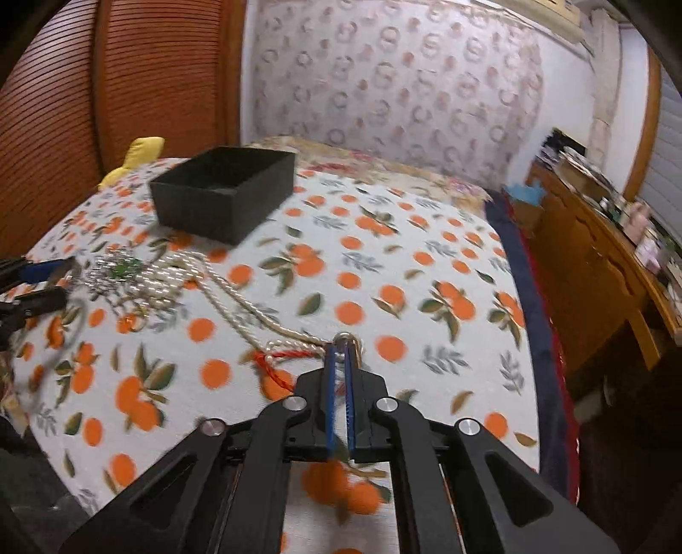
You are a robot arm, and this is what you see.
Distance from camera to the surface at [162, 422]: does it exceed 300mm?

no

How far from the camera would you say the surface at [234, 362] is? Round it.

That's 16cm.

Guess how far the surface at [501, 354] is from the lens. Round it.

Roughly 18cm from the viewpoint.

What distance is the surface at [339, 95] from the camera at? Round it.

Depth: 166cm.

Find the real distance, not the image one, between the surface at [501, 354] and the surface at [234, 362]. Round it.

About 20cm, straight-line.

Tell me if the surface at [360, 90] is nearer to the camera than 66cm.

no

